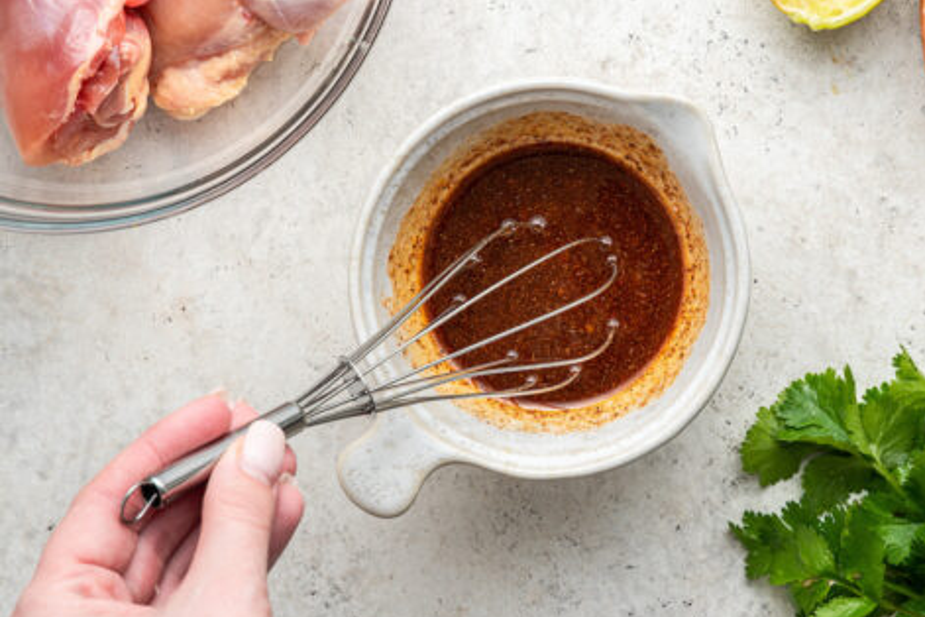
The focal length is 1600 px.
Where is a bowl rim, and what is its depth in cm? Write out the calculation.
Location: (737, 268)
Edge pixels: (438, 111), (686, 425)
Apparent span = sqrt((686 - 438)^2 + (425 - 111)^2) = 400 px
Actual span ≈ 13.6 cm
Distance from the camera = focal length * actual span / apparent span = 1600 * 13.6 / 400 = 54.4 cm
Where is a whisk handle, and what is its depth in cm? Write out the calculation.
Location: (197, 466)
Edge pixels: (118, 513), (299, 407)
Apparent span = sqrt((299 - 118)^2 + (513 - 407)^2) = 210 px
Actual span ≈ 6.5 cm
Distance from the camera = focal length * actual span / apparent span = 1600 * 6.5 / 210 = 49.5 cm
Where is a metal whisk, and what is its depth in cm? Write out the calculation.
Location: (399, 390)
Edge pixels: (120, 507), (615, 268)
Apparent span = sqrt((615 - 120)^2 + (507 - 268)^2) = 550 px
Actual span ≈ 18.4 cm
Distance from the camera = focal length * actual span / apparent span = 1600 * 18.4 / 550 = 53.5 cm
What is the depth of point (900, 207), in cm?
60.0
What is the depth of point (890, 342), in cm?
60.1
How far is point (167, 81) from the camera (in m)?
0.52
